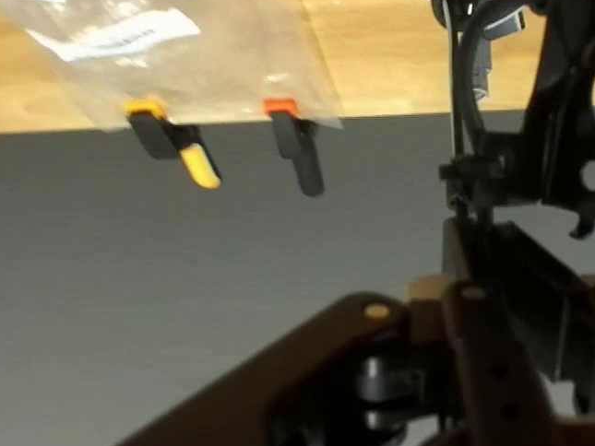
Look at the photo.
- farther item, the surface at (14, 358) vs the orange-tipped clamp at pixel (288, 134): the surface at (14, 358)
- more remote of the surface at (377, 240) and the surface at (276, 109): the surface at (377, 240)
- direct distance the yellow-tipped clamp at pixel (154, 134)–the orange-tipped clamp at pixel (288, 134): 5.2 inches
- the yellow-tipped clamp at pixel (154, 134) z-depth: 26.4 inches
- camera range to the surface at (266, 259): 36.5 inches
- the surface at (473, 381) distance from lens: 3.6 inches
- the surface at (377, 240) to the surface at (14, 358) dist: 19.7 inches
